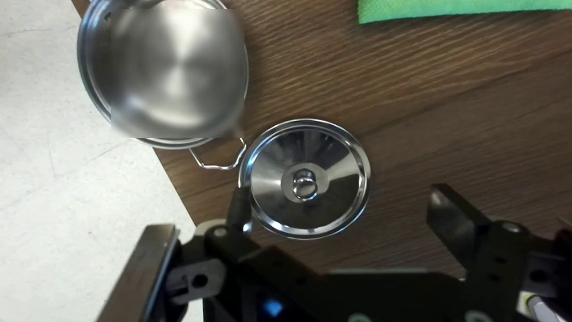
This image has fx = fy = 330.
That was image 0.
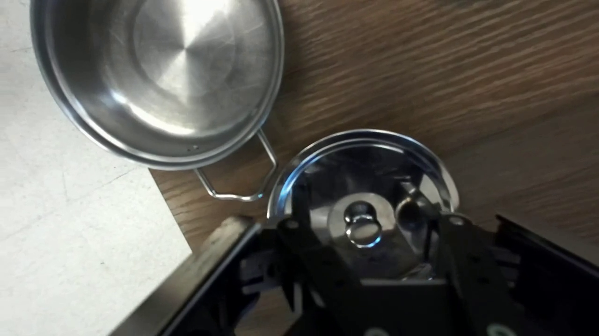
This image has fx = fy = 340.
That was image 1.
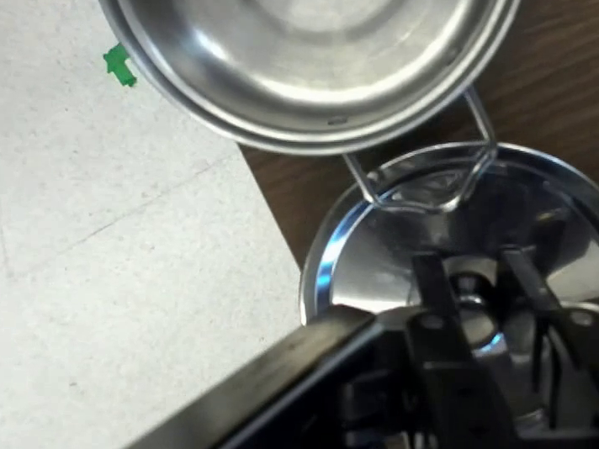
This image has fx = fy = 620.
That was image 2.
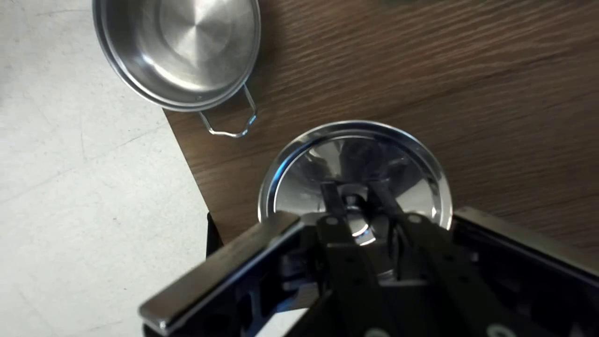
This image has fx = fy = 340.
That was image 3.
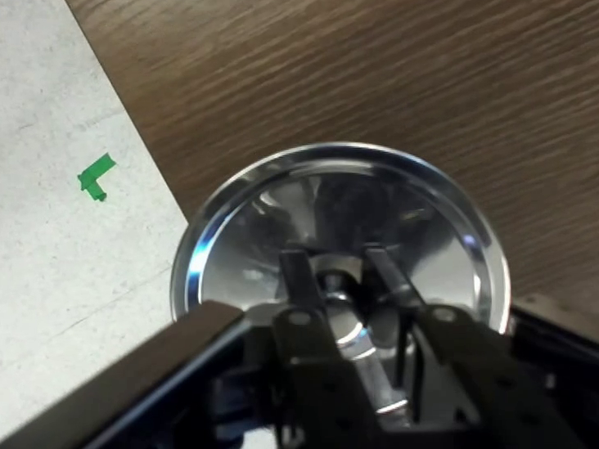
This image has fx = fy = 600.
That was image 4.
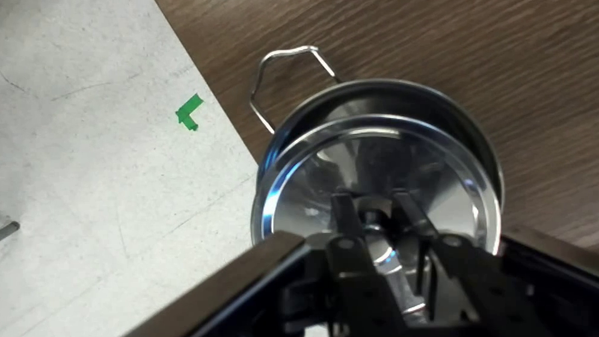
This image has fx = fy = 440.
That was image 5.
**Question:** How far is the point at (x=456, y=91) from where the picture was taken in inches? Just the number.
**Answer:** 7.4

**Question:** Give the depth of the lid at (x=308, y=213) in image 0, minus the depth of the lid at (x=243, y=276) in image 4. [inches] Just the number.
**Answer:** 2.7

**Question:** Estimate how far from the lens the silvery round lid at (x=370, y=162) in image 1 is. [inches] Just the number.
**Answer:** 6.4

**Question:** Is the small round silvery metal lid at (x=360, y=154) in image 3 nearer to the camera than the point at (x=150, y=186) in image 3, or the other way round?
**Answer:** small round silvery metal lid at (x=360, y=154) in image 3

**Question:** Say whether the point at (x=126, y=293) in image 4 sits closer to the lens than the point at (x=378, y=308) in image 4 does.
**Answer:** no

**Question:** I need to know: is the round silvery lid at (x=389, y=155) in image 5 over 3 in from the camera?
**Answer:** yes

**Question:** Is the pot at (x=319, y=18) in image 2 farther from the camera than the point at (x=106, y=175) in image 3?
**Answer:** no

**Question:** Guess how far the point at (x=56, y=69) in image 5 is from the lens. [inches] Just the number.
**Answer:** 38.5

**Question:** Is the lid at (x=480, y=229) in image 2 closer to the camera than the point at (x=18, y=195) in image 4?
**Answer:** yes

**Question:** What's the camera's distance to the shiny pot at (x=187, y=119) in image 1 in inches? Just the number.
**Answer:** 6.6

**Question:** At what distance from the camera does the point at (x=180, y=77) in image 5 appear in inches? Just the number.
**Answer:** 36.5

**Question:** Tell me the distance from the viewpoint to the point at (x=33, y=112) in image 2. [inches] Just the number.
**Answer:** 37.9

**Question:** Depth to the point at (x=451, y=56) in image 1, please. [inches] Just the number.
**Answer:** 6.0

